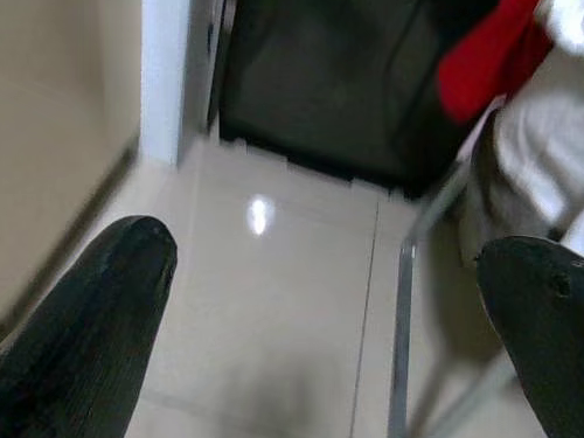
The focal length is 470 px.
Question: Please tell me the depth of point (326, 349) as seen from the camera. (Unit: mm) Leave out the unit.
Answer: 856

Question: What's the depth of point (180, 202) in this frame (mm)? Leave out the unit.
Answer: 982

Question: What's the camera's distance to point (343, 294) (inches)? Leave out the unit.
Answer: 36.5

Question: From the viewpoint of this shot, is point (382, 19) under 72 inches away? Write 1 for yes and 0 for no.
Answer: 1

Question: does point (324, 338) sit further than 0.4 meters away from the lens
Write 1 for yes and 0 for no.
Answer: 1

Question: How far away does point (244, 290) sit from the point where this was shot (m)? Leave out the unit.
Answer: 0.895

